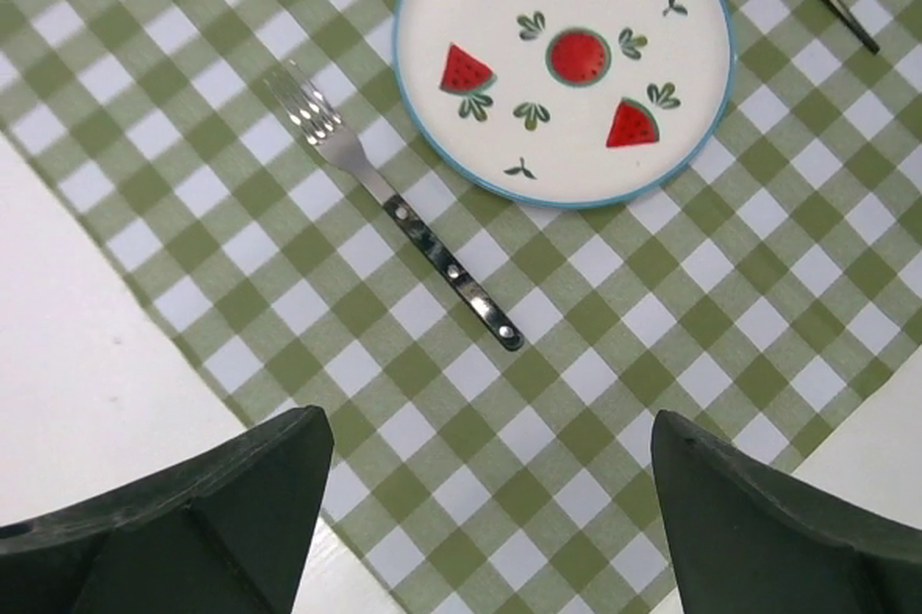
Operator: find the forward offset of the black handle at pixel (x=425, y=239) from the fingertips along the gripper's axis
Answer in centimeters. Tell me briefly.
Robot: Approx. 19.2 centimetres.
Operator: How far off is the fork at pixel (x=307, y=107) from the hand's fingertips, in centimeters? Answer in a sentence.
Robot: Distance is 30.3 centimetres.
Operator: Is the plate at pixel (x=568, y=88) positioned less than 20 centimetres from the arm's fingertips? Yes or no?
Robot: No
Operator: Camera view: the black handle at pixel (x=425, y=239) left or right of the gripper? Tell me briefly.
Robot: Left, judging by the image.
